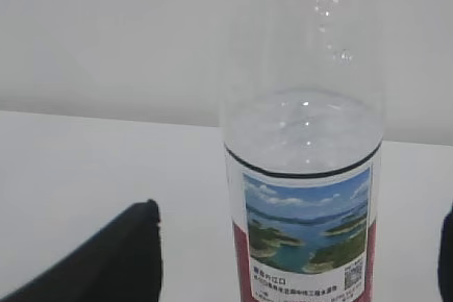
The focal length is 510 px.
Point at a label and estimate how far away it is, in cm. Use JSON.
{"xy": [303, 226], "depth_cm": 18.7}
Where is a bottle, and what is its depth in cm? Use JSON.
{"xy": [303, 90], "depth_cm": 16.8}
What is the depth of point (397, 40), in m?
0.40
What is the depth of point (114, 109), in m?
0.48
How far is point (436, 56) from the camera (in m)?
0.40
